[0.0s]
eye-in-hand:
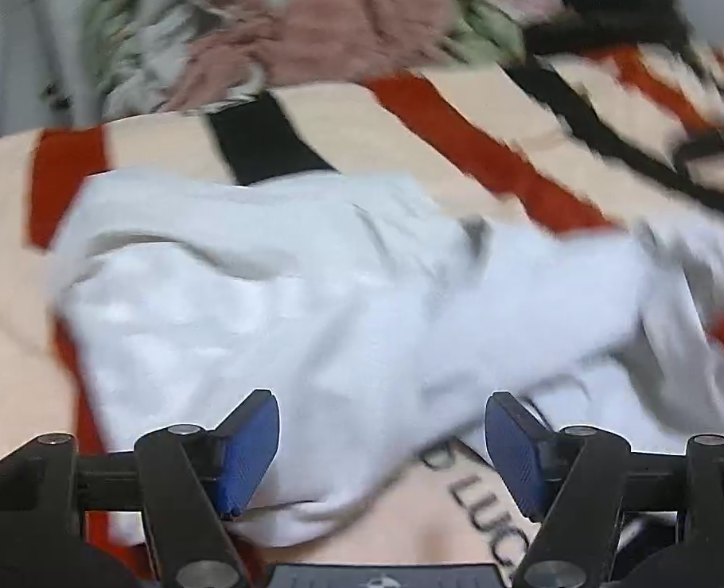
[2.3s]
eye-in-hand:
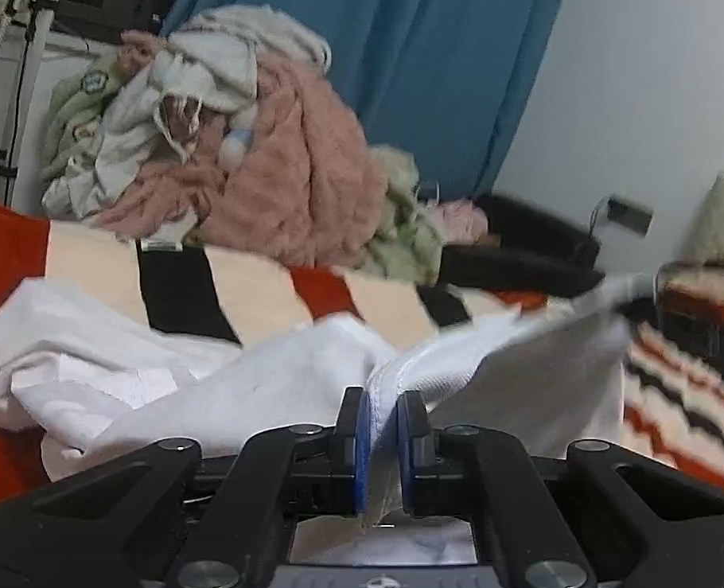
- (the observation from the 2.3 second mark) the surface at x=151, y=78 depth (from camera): 1.21 m
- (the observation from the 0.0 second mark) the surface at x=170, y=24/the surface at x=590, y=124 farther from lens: the surface at x=170, y=24
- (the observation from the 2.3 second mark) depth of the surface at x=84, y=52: 1.42 m
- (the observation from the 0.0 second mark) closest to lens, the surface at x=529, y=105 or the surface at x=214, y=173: the surface at x=214, y=173
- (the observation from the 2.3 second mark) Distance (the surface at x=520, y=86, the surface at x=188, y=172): 1.52 m
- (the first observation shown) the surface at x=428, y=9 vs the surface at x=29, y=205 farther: the surface at x=428, y=9
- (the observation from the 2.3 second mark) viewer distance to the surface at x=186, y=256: 0.69 m
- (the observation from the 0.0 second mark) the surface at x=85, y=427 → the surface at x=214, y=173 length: 0.31 m
